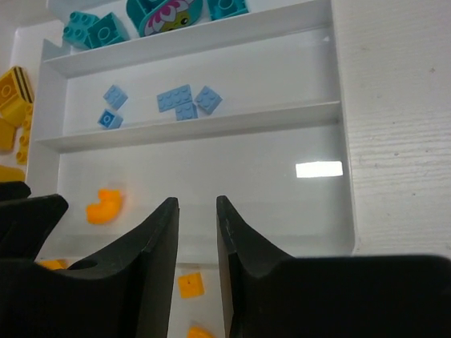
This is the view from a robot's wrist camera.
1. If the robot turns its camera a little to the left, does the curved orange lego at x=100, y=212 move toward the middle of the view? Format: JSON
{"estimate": "yes"}
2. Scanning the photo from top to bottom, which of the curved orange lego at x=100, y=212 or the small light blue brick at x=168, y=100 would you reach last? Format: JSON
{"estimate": "the curved orange lego"}
